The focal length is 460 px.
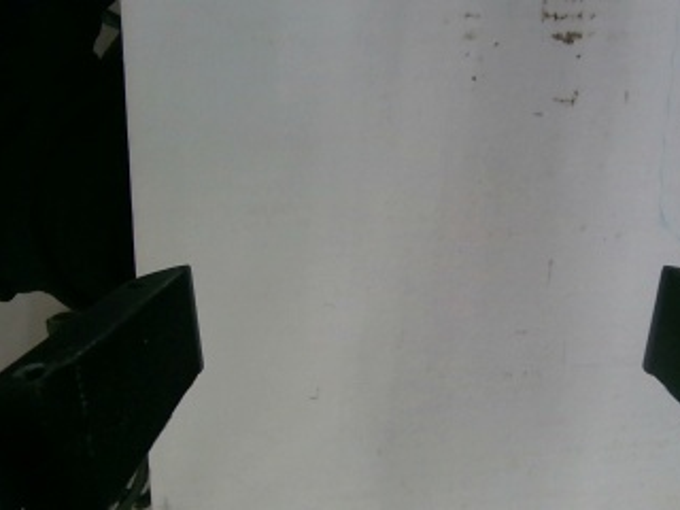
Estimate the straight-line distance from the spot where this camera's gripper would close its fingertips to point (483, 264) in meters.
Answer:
0.164

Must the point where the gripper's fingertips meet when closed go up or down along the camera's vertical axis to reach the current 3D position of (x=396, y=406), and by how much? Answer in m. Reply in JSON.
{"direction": "down", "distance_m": 0.085}

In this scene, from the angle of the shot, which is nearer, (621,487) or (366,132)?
(366,132)

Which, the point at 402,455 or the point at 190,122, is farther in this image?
the point at 402,455

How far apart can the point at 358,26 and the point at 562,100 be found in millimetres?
119

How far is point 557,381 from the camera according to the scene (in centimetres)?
27.1

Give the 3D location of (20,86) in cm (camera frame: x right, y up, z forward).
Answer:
(-22.9, 12.2, 34.9)

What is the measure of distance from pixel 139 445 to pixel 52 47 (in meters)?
0.387

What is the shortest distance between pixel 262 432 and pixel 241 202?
138 millimetres

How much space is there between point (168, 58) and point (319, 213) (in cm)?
11.3

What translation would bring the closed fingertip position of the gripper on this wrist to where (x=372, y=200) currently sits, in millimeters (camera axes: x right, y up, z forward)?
(1, 37, 147)

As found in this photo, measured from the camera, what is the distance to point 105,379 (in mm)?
68

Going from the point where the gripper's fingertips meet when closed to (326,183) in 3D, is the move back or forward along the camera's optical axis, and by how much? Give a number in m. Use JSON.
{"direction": "forward", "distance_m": 0.147}

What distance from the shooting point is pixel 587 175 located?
25.2 cm

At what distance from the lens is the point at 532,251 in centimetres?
26.0

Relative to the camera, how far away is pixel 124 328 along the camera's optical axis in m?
0.072

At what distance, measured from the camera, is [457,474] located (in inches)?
11.13

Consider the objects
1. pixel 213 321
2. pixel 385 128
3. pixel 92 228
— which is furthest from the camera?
pixel 92 228

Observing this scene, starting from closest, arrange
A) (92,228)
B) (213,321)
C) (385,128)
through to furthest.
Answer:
(385,128)
(213,321)
(92,228)

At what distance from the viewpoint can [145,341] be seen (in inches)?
3.06

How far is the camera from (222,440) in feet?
0.932

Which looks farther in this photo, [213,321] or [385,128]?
[213,321]

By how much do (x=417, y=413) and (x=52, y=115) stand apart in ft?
1.113

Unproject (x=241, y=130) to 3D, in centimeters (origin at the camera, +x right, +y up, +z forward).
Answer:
(-5.3, 6.7, 25.5)

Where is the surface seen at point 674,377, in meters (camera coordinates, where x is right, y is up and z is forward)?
(0.065, -0.024, 0.084)

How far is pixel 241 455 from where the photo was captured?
0.936 ft

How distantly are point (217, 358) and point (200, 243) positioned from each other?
0.068m
